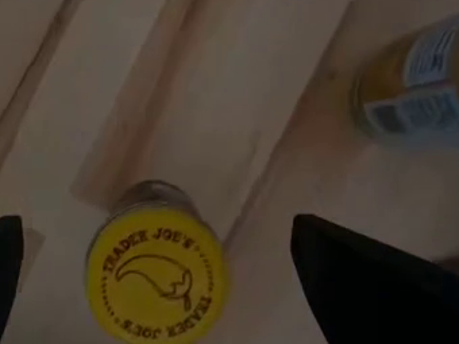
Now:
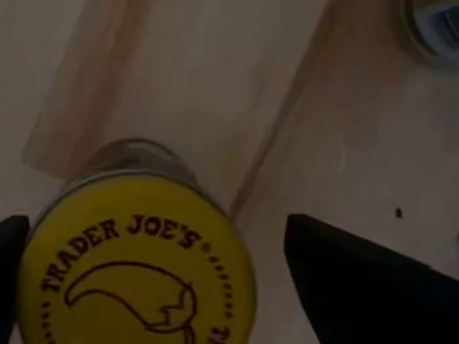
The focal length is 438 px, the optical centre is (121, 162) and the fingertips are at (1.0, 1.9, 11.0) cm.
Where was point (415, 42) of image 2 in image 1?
[365, 125]
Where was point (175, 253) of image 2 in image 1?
[180, 251]
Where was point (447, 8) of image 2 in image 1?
[381, 106]
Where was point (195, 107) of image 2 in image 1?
[203, 160]
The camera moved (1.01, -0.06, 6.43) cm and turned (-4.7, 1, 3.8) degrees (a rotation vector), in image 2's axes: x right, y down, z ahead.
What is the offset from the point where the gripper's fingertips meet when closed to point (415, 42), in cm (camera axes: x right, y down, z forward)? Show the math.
Same point in image 1: (365, 125)
Lens distortion: small
Without the rotation = (365, 125) rotated by (4.7, -1, -3.8) degrees = (354, 73)
Parallax in x = 354 - 415 = -61 px
Pixels from centre = 354 - 121 = 233 px
Depth = (focal length · move right - pixels from centre · move ahead) / parallax = (438 · 1.01 - 233 · 6.43) / (-61) = (442.38 - 1498.19) / (-61) = -1055.81 / (-61) = 17.3 cm
Right of the camera = (x - centre x) · depth / focal length = (415 - 121) · 17.3 / 438 = 11.6 cm
Down from the camera = (y - centre y) · depth / focal length = (42 - 162) · 17.3 / 438 = -4.7 cm
Offset = (right, down, depth) - fingertips = (11.6, -4.7, 17.3) - (1.0, 1.9, 11.0) = (10.6, -6.6, 6.3) cm
Would closing now pinch that exact spot? no
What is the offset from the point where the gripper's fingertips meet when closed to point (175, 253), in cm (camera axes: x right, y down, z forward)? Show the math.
Same point in image 1: (180, 251)
Lens distortion: small
Without the rotation = (180, 251) rotated by (4.7, -1, -3.8) degrees = (176, 210)
Parallax in y = 210 - 253 = -43 px
Pixels from centre = 210 - 162 = 48 px
Depth = (focal length · move down - pixels from centre · move ahead) / parallax = (438 · (-0.06) - 48 · 6.43) / (-43) = (-26.28 - 308.64) / (-43) = -334.92 / (-43) = 7.8 cm
Right of the camera = (x - centre x) · depth / focal length = (175 - 121) · 7.8 / 438 = 1.0 cm
Down from the camera = (y - centre y) · depth / focal length = (253 - 162) · 7.8 / 438 = 1.6 cm
Offset = (right, down, depth) - fingertips = (1.0, 1.6, 7.8) - (1.0, 1.9, 11.0) = (0.0, -0.3, -3.2) cm
Would closing now pinch that exact spot? maybe
